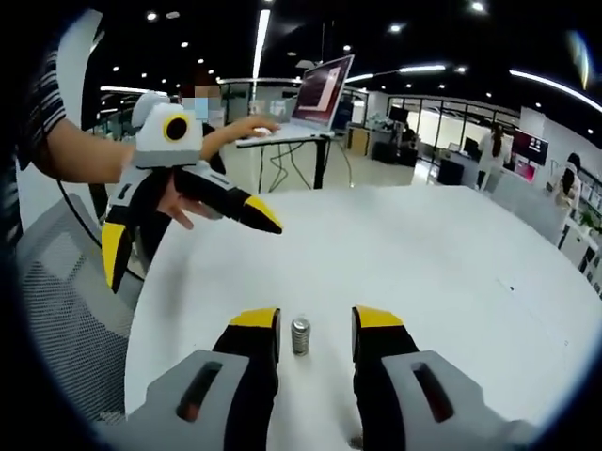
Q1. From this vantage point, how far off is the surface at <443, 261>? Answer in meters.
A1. 0.296 metres.

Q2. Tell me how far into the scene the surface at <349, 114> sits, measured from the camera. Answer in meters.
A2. 5.082 metres.

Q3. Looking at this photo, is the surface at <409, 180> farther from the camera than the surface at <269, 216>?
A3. Yes.

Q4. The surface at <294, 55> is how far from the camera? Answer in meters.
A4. 3.846 metres.

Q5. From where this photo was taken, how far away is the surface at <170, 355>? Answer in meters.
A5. 0.139 metres.

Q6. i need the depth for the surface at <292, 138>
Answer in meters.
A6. 0.478 metres.

